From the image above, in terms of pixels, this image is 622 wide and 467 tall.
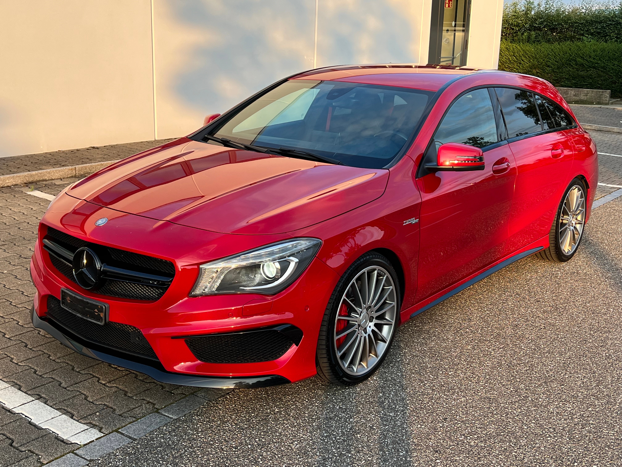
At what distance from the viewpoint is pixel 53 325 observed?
3.60 meters

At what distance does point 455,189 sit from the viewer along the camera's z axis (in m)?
4.29

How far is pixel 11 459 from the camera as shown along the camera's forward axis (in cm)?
298

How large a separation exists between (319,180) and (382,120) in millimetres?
864

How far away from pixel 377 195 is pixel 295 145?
92 centimetres

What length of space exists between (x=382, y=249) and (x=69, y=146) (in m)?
7.47

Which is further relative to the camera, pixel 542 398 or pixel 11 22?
pixel 11 22

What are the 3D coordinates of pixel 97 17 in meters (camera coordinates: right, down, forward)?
(-3.24, -3.27, 9.87)

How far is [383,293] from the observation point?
3881 millimetres

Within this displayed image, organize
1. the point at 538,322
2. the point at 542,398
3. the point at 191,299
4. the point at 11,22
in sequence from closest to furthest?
the point at 191,299 → the point at 542,398 → the point at 538,322 → the point at 11,22

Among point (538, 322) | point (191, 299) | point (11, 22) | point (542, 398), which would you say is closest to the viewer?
point (191, 299)

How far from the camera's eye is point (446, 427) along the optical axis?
3426 millimetres

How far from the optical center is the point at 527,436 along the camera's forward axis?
3369 mm

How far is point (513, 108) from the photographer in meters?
5.21

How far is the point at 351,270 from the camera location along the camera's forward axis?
3.53 metres

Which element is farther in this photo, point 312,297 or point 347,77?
point 347,77

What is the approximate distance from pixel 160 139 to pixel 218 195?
7866mm

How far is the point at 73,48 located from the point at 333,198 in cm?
748

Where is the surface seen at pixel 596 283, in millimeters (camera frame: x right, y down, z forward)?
(2488, 432, 5680)

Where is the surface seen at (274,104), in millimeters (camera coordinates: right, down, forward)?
(-280, -997, 5039)

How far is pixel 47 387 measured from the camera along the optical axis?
11.8ft

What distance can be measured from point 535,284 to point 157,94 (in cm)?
752

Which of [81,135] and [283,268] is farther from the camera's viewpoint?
[81,135]
